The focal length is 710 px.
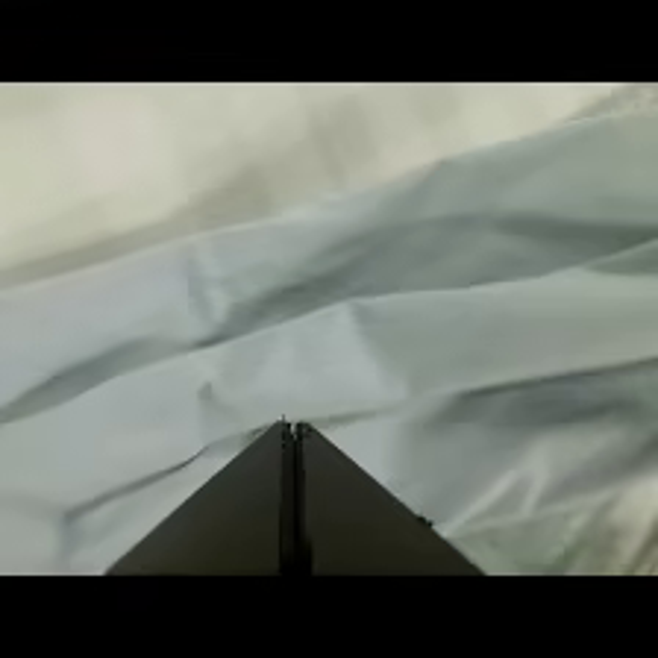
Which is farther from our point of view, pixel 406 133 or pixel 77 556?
pixel 406 133

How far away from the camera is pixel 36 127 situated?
0.27 metres

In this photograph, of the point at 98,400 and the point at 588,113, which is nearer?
the point at 98,400

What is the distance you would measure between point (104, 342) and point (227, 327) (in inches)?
2.34

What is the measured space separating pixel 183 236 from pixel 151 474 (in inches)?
3.97

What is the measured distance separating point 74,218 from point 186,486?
0.386ft

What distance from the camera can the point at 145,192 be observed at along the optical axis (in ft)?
0.96

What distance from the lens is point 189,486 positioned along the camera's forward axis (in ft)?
0.97

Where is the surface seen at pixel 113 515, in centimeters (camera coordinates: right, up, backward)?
(-7.6, -6.8, -27.6)

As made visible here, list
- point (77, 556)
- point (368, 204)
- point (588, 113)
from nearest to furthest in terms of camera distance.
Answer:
1. point (77, 556)
2. point (368, 204)
3. point (588, 113)

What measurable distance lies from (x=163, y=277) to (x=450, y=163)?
18.9cm

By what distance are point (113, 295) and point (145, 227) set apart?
0.03m

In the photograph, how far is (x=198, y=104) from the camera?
0.31m

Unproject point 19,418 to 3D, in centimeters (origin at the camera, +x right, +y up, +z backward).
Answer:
(-10.5, -2.8, -25.7)

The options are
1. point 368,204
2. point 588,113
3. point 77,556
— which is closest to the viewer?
point 77,556

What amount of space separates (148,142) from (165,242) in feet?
0.14

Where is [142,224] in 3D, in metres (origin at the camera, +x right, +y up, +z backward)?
(-0.068, 0.048, -0.292)

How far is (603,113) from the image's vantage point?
1.649ft

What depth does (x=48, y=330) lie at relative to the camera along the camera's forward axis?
266mm

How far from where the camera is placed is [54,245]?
270 millimetres

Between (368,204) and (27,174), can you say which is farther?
(368,204)

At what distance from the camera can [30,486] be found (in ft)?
0.85

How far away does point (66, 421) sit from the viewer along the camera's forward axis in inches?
10.52
